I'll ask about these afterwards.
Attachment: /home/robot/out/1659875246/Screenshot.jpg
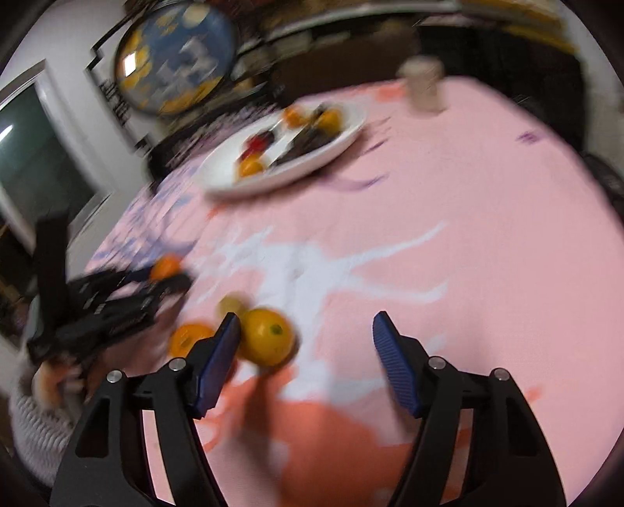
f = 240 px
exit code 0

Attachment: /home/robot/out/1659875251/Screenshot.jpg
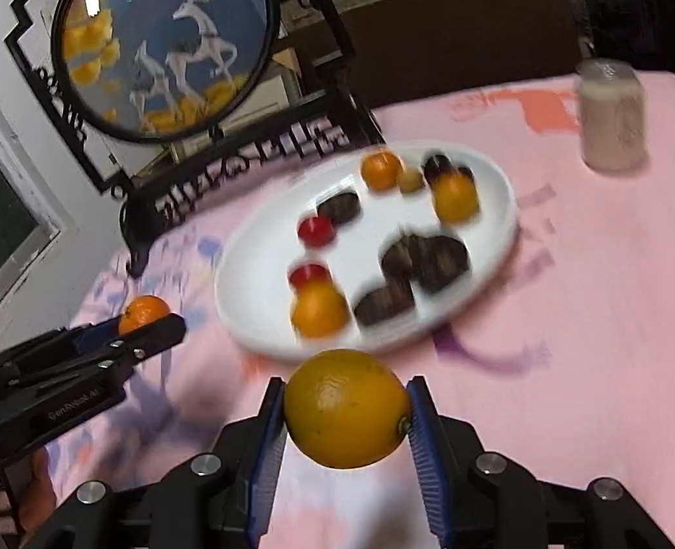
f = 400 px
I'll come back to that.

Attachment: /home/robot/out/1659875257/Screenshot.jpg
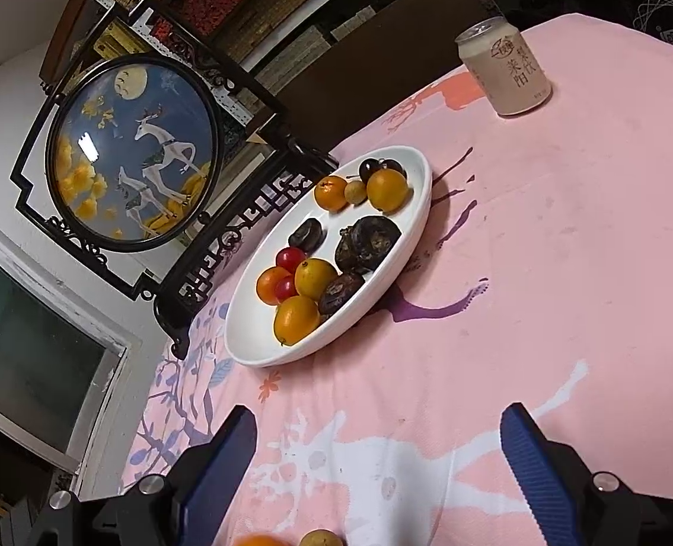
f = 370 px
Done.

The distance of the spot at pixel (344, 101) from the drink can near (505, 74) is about 92.2 cm.
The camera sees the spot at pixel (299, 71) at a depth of 109.4 cm.
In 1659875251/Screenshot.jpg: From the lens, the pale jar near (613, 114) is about 24.5 cm away.
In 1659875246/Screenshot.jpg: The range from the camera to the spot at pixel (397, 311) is 12.9 cm.
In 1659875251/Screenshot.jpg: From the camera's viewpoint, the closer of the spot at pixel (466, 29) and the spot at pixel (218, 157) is the spot at pixel (218, 157).
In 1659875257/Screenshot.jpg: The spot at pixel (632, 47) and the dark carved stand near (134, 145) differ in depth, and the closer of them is the spot at pixel (632, 47).
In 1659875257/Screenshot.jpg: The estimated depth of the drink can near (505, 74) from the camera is 26.3 cm.
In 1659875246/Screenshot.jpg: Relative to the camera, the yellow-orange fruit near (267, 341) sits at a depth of 11.6 cm.
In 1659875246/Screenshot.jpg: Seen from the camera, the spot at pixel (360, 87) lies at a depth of 47.4 cm.
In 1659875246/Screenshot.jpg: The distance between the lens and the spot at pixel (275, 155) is 31.8 cm.
